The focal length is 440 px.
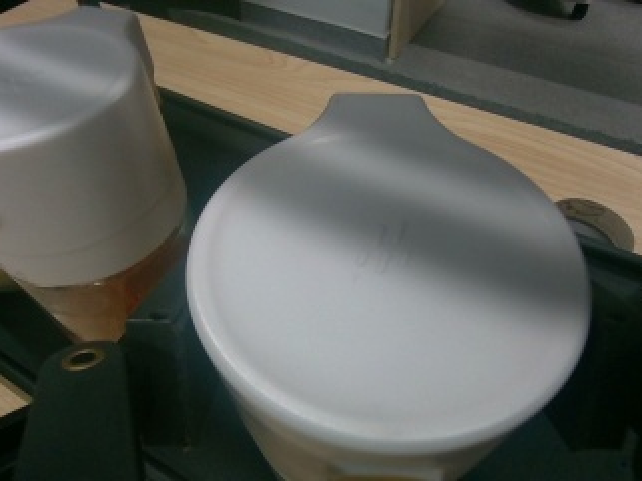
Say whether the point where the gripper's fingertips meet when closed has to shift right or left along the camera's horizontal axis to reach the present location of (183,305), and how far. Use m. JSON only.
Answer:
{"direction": "left", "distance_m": 0.033}

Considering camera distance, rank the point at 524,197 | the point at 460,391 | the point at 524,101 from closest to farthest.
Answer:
the point at 460,391 → the point at 524,197 → the point at 524,101

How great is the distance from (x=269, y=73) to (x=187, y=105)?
0.090 meters

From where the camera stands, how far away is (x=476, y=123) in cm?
33.9

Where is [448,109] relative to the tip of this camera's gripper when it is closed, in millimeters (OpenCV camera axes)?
(93, -113, 238)

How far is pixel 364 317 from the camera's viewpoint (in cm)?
6.6

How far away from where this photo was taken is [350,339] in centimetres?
6.4

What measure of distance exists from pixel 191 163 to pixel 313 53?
148.4 centimetres

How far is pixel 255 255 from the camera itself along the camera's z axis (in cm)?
7.4

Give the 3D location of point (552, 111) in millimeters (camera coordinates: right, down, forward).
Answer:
(771, -430, 1434)

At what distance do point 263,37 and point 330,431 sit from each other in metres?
1.820

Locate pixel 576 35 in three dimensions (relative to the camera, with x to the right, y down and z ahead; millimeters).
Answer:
(1033, -830, 1735)

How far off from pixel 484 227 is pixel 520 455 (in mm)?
160

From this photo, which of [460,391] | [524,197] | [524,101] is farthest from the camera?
[524,101]

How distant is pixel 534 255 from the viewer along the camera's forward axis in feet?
0.239

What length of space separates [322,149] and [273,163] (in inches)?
0.42

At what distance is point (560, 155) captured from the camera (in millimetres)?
315

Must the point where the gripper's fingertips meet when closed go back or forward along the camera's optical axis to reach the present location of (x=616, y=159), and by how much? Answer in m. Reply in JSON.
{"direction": "forward", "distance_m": 0.200}

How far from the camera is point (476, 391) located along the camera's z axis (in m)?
0.059

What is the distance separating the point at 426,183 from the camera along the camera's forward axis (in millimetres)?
84

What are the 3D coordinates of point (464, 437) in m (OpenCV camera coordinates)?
(0.019, 0.025, 0.056)

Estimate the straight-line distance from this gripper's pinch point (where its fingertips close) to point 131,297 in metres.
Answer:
0.065

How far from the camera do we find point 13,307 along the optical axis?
23.5 centimetres

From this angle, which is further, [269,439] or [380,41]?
[380,41]

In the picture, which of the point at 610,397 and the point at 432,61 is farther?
the point at 432,61

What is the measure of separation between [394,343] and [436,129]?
0.052m

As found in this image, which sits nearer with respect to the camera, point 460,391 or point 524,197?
point 460,391
